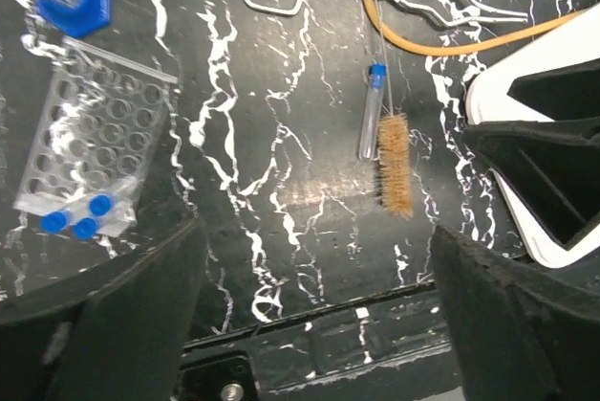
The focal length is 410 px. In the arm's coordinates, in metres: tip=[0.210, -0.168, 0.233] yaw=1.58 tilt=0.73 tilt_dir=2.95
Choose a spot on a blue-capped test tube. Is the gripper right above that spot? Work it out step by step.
Blue-capped test tube: pixel (375, 92)
Spot straight below the gripper: (276, 157)
Gap right in the picture ≈ 0.089 m
Gap up in the picture ≈ 0.056 m
Picture right, in the arm's axes = (cos(yaw), sin(yaw)) = (cos(1.58), sin(1.58)) = (-0.009, 1.000)
Picture up, in the arm's axes = (-sin(yaw), cos(yaw)) = (-1.000, -0.009)
Move = gap right · picture right + gap up · picture up = 0.089 · (-0.009, 1.000) + 0.056 · (-1.000, -0.009) = (-0.057, 0.088) m
New position = tip + move = (0.210, -0.168) + (-0.057, 0.088) = (0.153, -0.080) m
Distance to move = √((-0.057)² + 0.088²) = 0.105 m
Lined up (within 0.02 m)? 0.105 ≥ 0.02, so no
